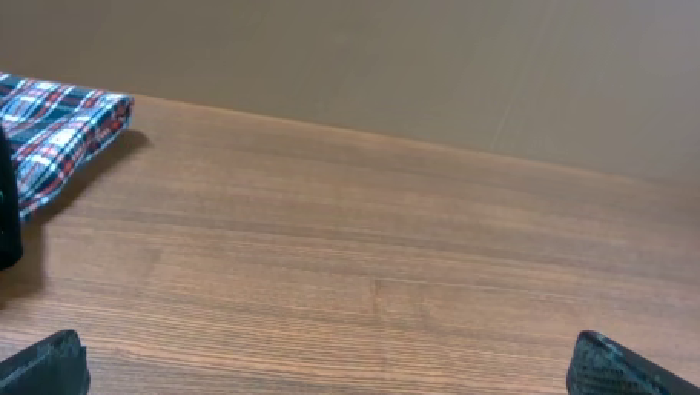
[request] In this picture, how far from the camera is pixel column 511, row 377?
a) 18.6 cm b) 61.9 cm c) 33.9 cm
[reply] c
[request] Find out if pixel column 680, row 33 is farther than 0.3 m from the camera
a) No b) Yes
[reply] b
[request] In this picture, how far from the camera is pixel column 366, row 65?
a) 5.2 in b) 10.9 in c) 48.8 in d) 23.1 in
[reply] d
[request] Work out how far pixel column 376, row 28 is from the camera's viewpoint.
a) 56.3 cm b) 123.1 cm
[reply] a
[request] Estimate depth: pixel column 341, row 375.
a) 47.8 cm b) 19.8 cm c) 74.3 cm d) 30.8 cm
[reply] d
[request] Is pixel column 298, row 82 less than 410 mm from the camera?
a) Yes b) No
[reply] b
